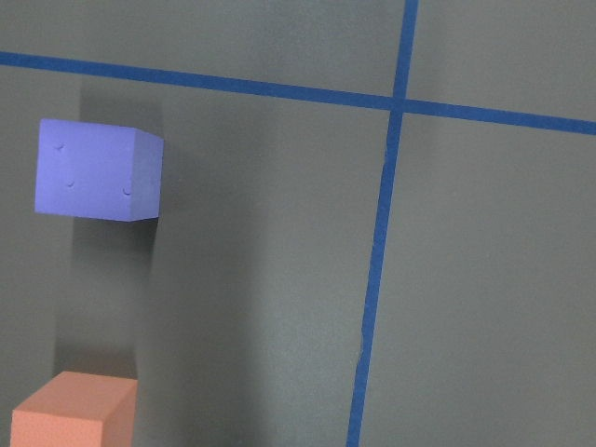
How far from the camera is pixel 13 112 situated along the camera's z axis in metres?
0.330

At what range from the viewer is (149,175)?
0.305 m

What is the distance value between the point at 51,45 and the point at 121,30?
0.180ft

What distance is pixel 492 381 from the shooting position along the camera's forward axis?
0.347m

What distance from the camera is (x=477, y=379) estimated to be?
34.7 cm

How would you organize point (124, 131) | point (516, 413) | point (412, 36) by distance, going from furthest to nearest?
point (516, 413) > point (412, 36) > point (124, 131)

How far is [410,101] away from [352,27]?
7.1 cm

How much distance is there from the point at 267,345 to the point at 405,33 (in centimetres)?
26.6

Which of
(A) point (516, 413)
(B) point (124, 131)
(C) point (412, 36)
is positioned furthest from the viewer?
(A) point (516, 413)

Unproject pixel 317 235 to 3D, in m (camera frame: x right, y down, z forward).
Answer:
(0.015, 0.010, 0.338)

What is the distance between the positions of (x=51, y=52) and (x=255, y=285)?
9.34 inches

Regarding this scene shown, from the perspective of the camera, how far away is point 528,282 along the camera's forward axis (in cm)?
34.2

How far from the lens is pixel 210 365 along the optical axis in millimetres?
345

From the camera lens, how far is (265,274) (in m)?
0.340

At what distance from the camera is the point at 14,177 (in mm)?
333

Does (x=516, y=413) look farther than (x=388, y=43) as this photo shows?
Yes

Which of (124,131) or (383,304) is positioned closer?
(124,131)

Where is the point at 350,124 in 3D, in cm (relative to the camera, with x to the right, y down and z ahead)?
(4.1, -7.5, 33.2)

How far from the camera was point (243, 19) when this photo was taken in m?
0.326

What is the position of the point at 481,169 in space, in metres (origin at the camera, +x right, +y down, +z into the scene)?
(0.143, -0.041, 0.335)

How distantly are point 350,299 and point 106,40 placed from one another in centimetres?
27.5

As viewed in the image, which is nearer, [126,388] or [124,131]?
[124,131]

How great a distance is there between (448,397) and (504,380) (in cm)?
4.7
